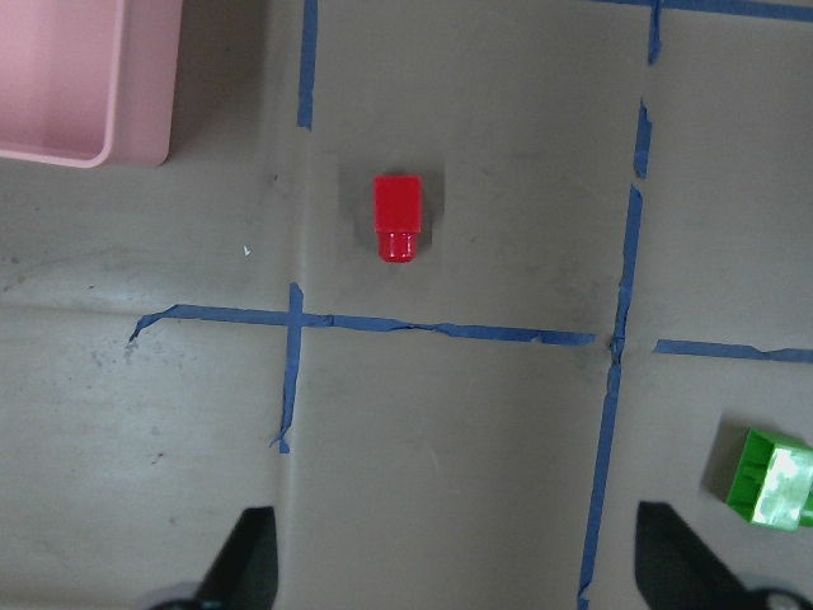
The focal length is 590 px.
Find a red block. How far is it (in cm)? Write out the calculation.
Pixel: (399, 202)
Opposite edges: (398, 176), (398, 262)
Apparent span = 262 - 176 = 86 px
Real span: about 5.8 cm
Depth = focal length * real span / apparent span = 590 * 5.8 / 86 = 39.8 cm
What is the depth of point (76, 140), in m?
0.410
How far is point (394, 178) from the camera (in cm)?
39.0
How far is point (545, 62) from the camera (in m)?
0.412
